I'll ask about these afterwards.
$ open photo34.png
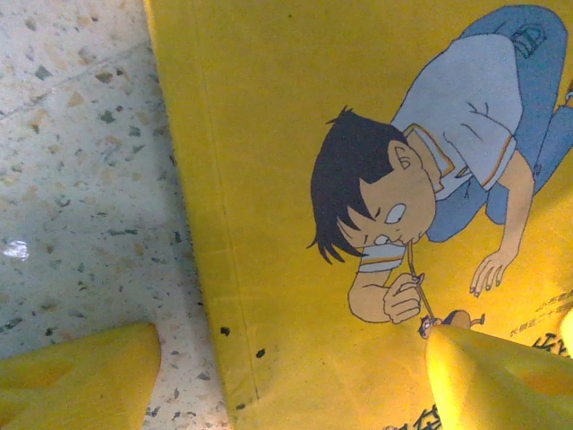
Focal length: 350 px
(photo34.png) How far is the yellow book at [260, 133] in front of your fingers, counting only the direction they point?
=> 0.008 meters.
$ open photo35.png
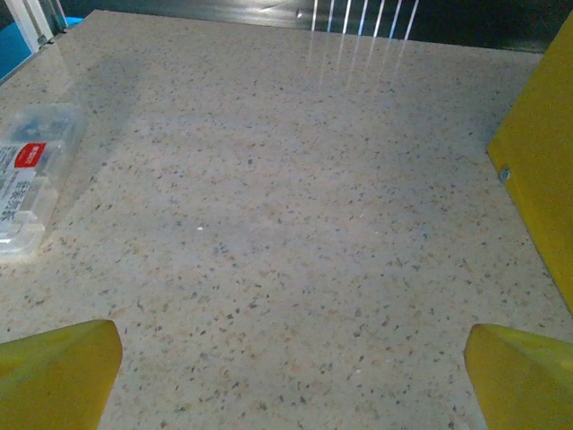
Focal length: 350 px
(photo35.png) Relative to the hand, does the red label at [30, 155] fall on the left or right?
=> Left.
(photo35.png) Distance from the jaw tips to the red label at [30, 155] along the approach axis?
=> 0.136 meters.
